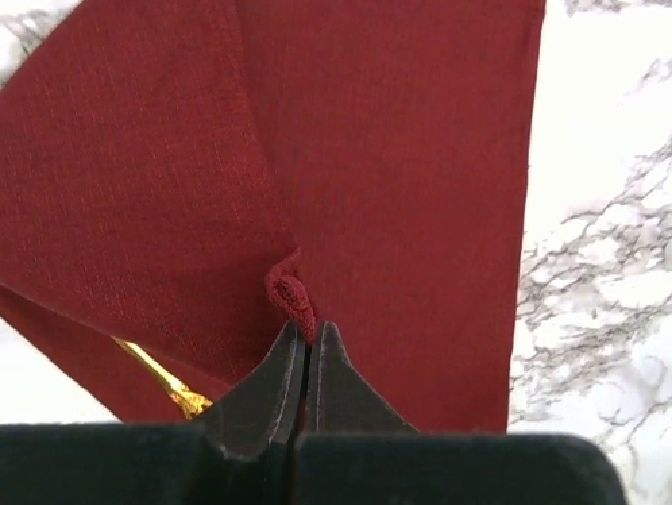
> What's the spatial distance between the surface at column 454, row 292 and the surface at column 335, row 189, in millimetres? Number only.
100
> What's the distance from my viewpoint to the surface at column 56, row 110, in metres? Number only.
0.229
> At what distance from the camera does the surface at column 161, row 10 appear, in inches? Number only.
9.7
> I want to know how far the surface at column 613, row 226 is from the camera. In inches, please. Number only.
14.6
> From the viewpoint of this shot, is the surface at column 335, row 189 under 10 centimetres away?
Nope
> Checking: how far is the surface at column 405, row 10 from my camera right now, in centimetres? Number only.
30.1
